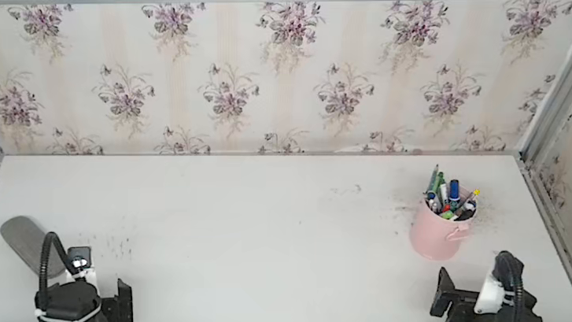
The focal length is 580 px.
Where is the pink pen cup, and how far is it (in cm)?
(433, 235), 99.1 cm
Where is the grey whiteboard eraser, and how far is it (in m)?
(21, 232), 1.047 m
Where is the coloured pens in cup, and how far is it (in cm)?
(444, 197), 102.7 cm
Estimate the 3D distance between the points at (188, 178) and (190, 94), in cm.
17.6
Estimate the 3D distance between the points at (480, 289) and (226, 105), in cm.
61.4
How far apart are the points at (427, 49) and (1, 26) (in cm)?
78.0
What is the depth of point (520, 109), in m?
1.200
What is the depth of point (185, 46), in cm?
107.4
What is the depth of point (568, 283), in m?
1.032
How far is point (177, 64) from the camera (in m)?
1.103
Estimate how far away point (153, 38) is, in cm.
105.9
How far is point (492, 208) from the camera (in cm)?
114.0
